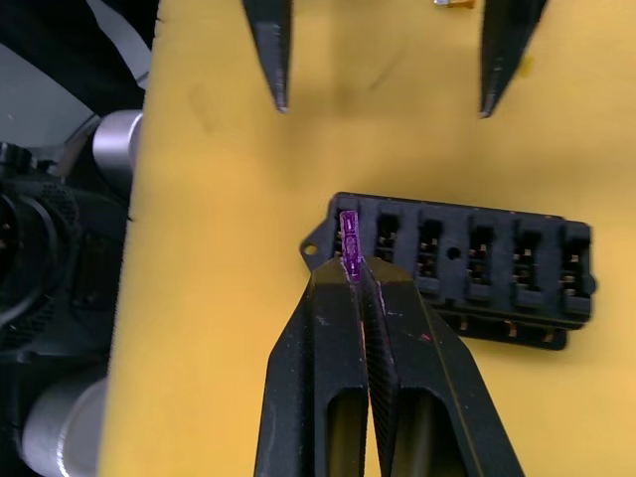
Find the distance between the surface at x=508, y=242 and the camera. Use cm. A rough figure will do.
Roughly 14 centimetres.
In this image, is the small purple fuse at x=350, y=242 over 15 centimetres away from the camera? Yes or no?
No
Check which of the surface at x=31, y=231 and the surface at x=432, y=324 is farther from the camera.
Looks like the surface at x=31, y=231.
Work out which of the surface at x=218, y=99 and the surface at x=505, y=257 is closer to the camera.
The surface at x=505, y=257 is the nearer one.
